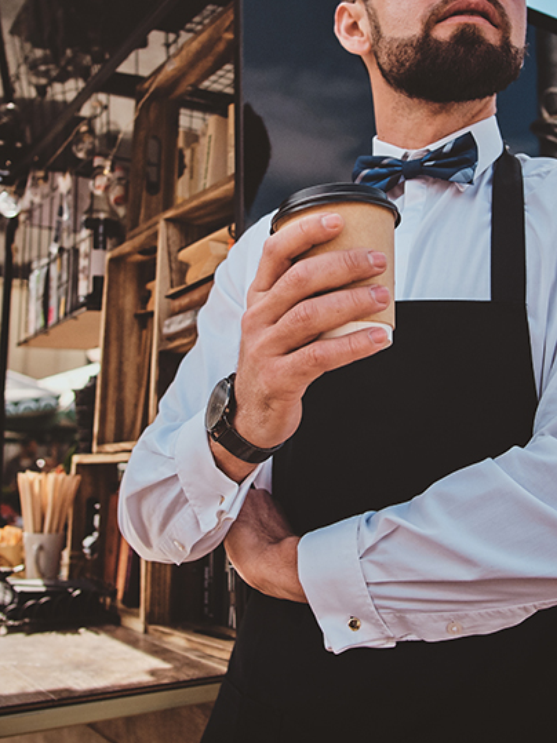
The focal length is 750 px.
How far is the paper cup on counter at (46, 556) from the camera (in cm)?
293.6
